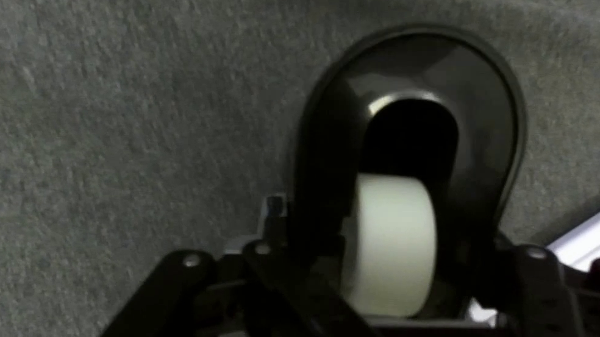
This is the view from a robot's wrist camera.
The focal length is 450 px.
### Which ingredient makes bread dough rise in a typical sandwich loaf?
Yeast

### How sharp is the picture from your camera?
The picture is rather soft and blurry, with little fine detail.

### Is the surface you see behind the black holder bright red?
No, it's grey.

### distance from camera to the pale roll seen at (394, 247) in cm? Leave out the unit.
13.0

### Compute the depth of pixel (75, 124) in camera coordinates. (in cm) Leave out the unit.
16.3

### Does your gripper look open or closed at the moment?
My gripper looks open, with its dark fingers spread apart at the bottom of the view.

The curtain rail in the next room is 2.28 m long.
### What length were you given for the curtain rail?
2.28 m

